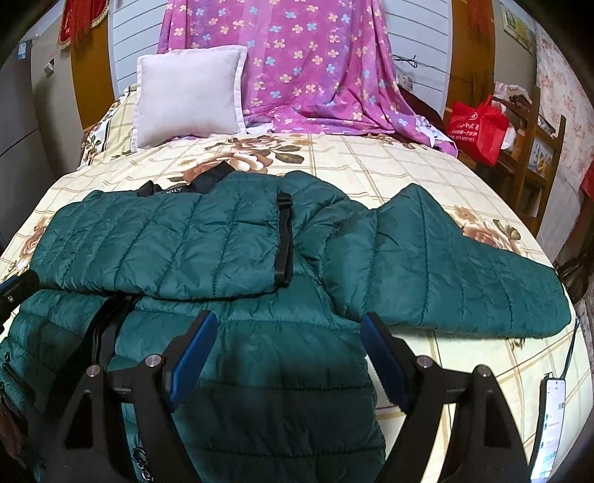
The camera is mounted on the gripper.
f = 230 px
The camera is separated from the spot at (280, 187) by 28 centimetres.
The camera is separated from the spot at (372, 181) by 37 centimetres.
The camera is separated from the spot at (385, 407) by 13 centimetres.
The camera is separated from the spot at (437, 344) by 16 centimetres.
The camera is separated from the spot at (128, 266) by 17 centimetres.
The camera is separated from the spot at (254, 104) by 74 centimetres.
